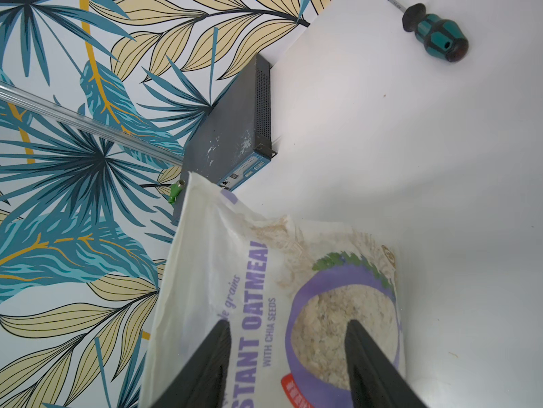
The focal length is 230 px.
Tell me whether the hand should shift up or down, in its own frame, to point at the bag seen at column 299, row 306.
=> Move the gripper down.
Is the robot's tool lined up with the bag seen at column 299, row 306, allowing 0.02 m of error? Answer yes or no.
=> no
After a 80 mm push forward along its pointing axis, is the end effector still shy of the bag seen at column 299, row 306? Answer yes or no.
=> no
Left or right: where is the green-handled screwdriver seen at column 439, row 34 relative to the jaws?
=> My answer: right.
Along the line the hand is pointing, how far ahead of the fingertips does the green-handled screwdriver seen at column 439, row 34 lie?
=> Looks like 216 mm.
